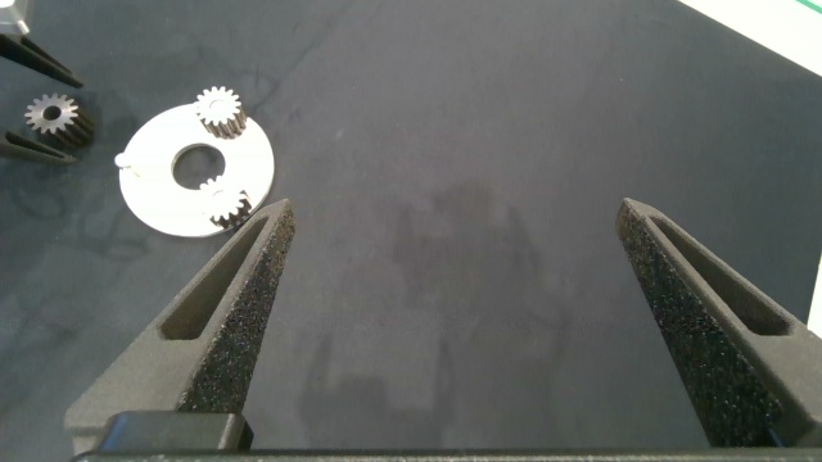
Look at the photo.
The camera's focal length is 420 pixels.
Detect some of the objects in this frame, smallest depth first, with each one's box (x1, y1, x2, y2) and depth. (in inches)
1. metal gear: [200, 176, 252, 228]; 14.3 in
2. metal gear: [24, 94, 94, 148]; 14.7 in
3. metal gear: [195, 86, 247, 139]; 15.1 in

